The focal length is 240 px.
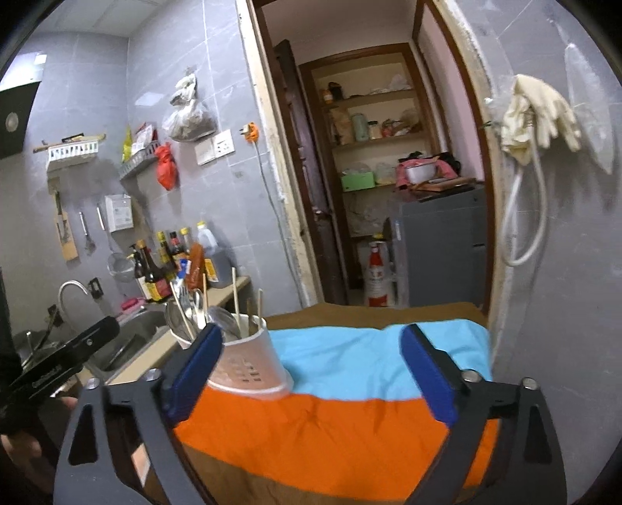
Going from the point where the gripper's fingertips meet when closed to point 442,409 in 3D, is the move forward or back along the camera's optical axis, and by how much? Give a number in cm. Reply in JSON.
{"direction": "back", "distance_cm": 6.9}

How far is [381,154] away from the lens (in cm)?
178.1

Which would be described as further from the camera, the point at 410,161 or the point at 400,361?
the point at 410,161

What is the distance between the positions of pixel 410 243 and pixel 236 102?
92.6 cm

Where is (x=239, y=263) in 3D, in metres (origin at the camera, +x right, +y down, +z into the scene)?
(-0.269, 0.017, 0.900)

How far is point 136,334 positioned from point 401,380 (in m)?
0.776

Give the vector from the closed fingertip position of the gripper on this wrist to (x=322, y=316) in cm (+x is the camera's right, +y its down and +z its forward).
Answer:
(2.9, 8.4, 36.7)

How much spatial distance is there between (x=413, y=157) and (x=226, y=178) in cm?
147.2

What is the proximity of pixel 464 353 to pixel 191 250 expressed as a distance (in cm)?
89.2

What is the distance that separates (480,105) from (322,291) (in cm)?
88.6

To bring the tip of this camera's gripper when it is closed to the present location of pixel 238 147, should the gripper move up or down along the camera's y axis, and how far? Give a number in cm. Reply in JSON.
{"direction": "up", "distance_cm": 41.6}

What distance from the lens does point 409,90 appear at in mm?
1419

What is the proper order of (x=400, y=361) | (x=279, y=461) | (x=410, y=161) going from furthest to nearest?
(x=410, y=161) > (x=400, y=361) > (x=279, y=461)

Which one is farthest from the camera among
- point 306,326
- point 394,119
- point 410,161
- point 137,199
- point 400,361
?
point 394,119

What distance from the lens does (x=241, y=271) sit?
2.978 ft

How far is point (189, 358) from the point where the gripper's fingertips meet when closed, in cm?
6.9

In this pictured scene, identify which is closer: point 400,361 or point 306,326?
point 400,361

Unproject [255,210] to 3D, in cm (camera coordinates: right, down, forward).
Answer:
(-18.1, -16.9, 79.7)

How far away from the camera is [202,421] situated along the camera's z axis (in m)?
0.290

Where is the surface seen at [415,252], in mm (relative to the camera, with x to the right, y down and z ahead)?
(496, -34, 1034)

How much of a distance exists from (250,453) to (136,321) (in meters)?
0.824

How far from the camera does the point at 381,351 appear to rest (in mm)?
366

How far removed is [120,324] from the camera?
2.300ft

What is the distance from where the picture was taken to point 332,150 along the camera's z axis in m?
1.765

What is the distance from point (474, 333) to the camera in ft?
1.049

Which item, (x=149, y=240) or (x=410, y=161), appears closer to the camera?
(x=149, y=240)

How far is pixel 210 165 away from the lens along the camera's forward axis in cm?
77.8
